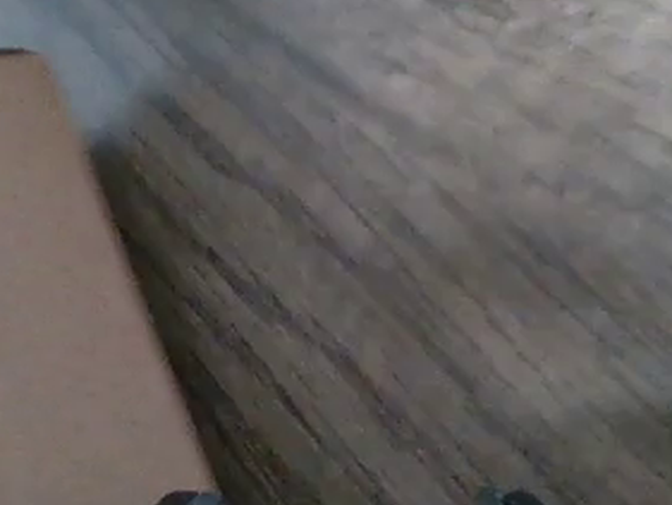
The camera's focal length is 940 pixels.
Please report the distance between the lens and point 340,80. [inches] It's 4.5 inches away.
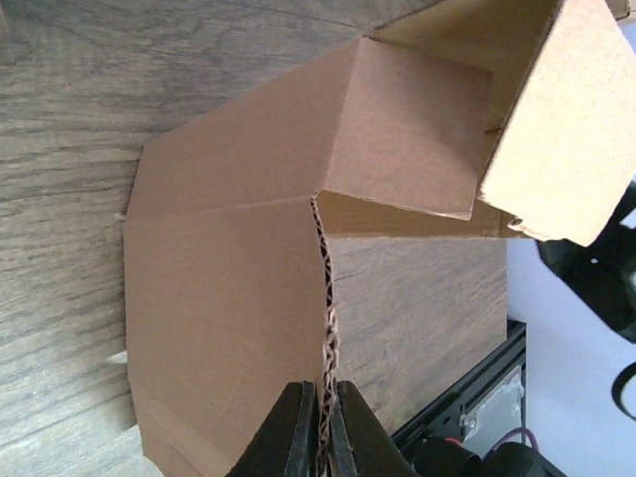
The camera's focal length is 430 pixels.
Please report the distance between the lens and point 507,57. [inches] It's 4.4 inches away.
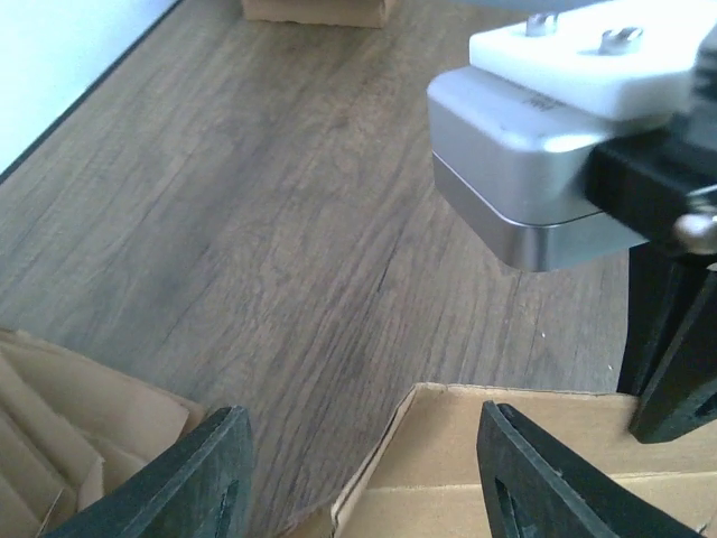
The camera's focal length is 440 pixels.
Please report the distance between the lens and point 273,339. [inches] It's 13.3 inches away.
